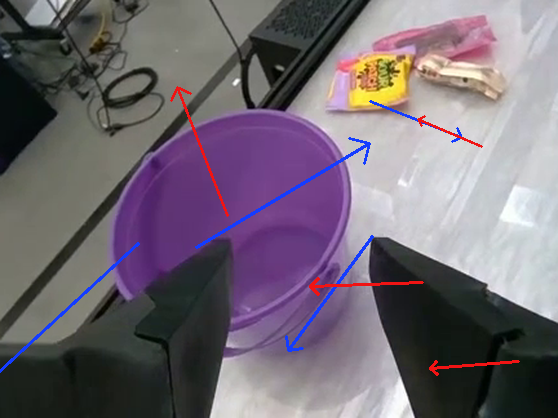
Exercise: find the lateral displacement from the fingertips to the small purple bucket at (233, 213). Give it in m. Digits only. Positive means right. -0.038
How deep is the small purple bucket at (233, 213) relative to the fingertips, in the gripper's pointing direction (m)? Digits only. 0.207
